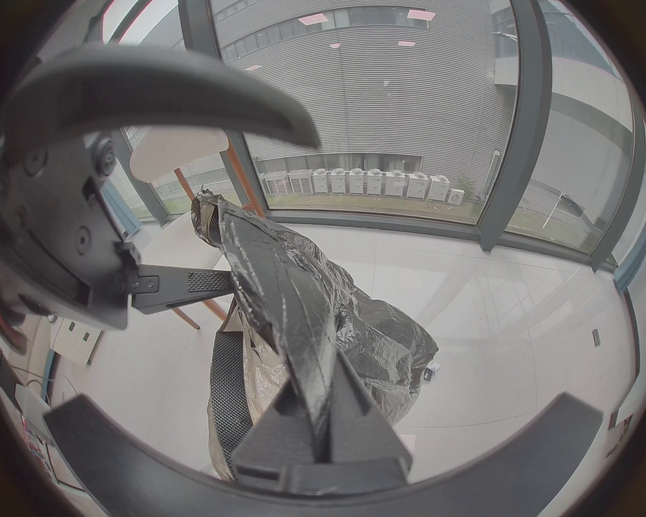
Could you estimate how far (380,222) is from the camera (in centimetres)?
95.0

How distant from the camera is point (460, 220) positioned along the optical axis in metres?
0.837

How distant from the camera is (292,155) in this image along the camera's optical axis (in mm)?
868

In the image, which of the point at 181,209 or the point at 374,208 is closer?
the point at 374,208

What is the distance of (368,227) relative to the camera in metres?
0.993

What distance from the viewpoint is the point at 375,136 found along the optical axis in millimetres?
690

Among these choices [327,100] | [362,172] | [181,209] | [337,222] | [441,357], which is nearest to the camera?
[441,357]

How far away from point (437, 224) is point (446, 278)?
340 mm

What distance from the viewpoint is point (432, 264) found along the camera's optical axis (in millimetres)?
771

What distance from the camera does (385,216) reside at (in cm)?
97.5

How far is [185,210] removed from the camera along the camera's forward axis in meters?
1.448

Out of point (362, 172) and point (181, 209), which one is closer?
point (362, 172)

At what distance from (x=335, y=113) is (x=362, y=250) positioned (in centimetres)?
68.4

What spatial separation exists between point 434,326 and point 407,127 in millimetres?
856

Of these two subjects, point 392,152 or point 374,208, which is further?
point 374,208

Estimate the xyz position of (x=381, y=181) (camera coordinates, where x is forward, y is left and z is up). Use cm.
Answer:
(84.9, -31.9, 41.7)

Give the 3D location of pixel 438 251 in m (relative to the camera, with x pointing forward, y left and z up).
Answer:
(0.814, -0.619, 0.045)

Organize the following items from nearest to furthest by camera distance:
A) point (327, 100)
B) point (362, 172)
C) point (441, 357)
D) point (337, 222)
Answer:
point (441, 357), point (327, 100), point (362, 172), point (337, 222)

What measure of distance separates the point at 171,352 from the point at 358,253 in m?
1.064

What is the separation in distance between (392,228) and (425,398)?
82.9 centimetres

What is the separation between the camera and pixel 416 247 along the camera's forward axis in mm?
851

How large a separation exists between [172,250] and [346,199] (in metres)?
0.879

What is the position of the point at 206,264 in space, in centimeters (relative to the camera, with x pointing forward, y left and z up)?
(37.1, 27.6, -0.9)
